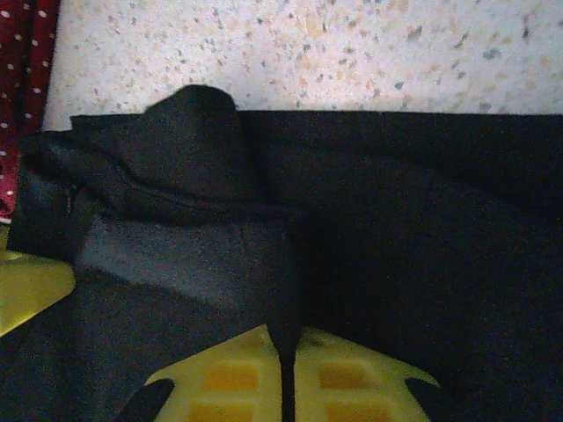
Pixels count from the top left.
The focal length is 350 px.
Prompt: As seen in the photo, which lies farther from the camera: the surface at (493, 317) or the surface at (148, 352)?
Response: the surface at (148, 352)

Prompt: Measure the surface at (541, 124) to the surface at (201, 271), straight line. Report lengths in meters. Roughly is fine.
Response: approx. 0.10 metres

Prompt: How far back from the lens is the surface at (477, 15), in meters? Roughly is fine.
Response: approx. 0.08 metres

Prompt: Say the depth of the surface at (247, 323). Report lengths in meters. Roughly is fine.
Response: approx. 0.11 metres

